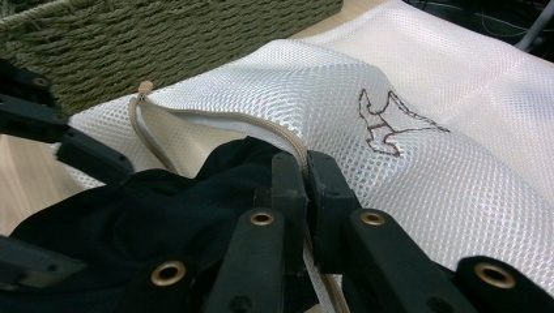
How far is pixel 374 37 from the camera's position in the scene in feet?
1.178

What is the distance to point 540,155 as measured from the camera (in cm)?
24.9

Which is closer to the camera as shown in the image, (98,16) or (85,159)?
(85,159)

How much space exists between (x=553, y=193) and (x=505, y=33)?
1.674 m

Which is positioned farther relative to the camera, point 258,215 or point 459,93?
point 459,93

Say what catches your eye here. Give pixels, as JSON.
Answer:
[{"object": "raised mesh", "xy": [423, 131]}]

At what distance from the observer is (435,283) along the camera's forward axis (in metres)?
0.052

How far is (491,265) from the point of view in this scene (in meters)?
0.060

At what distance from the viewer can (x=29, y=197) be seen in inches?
9.71

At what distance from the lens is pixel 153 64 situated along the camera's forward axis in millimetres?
277

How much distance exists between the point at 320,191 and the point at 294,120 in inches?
2.73

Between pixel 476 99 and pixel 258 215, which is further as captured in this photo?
pixel 476 99

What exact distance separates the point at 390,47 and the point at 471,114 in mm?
125

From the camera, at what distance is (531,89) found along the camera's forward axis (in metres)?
0.296

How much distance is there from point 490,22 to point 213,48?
5.887ft

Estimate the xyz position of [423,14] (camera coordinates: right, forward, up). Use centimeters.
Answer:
(19.9, 38.1, 19.1)

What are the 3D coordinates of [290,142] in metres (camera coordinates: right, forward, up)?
(0.007, 0.132, 0.006)

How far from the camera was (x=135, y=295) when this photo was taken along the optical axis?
0.053 metres
